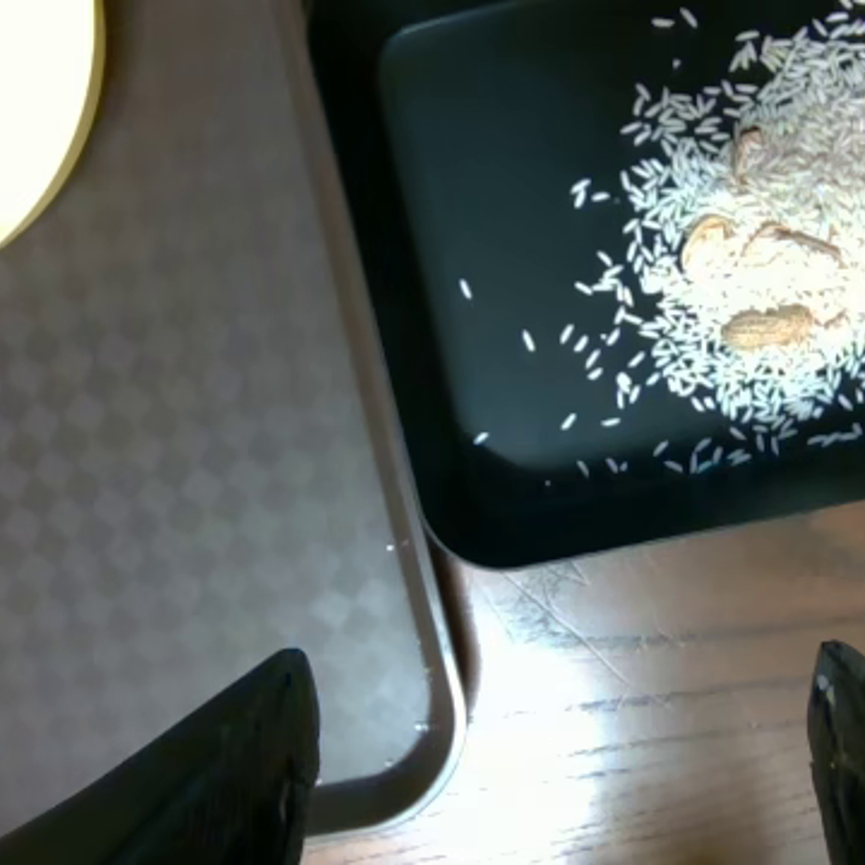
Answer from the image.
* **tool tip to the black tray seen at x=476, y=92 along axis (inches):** 8.2
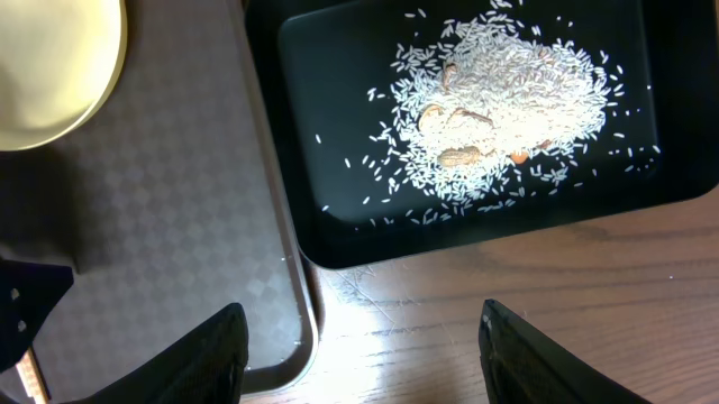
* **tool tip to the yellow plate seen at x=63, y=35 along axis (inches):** 8.6
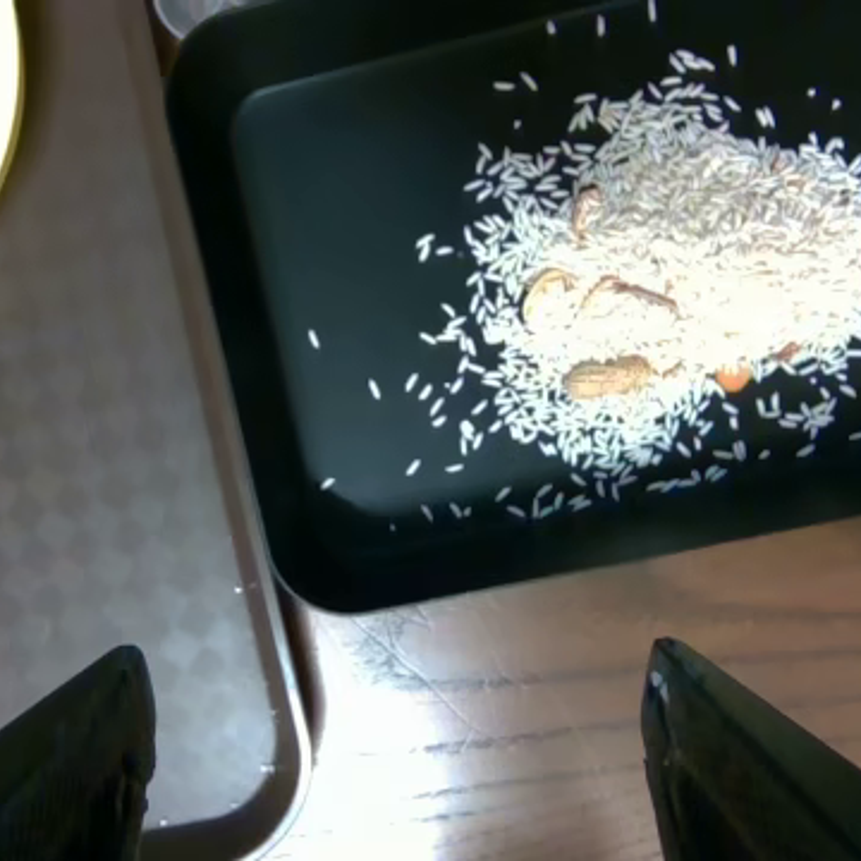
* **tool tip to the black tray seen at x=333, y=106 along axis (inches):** 8.5
